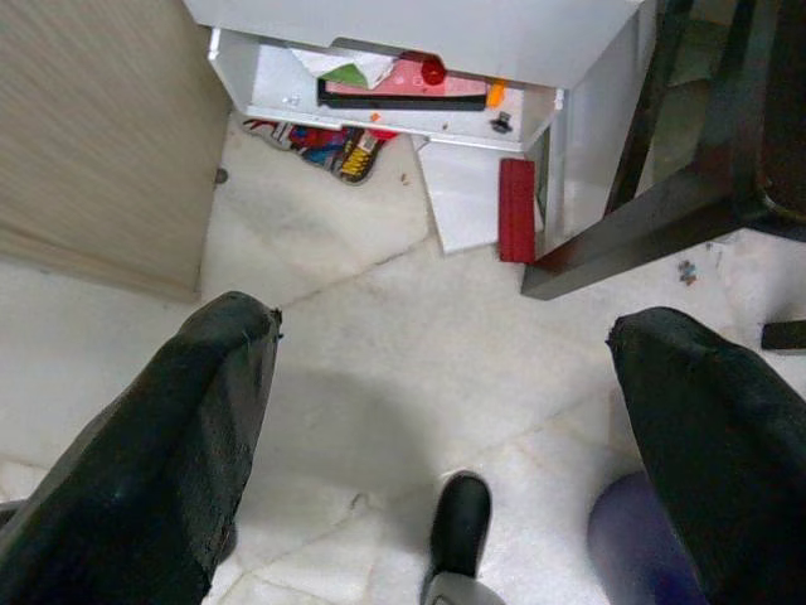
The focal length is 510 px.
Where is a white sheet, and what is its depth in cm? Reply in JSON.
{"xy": [461, 202], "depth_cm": 66.9}
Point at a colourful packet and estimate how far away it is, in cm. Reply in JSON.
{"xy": [331, 144], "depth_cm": 67.4}
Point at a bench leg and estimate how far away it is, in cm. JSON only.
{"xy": [656, 202], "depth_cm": 38.7}
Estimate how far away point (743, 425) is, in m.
0.07
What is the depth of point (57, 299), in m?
0.65
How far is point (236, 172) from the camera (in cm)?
67.1
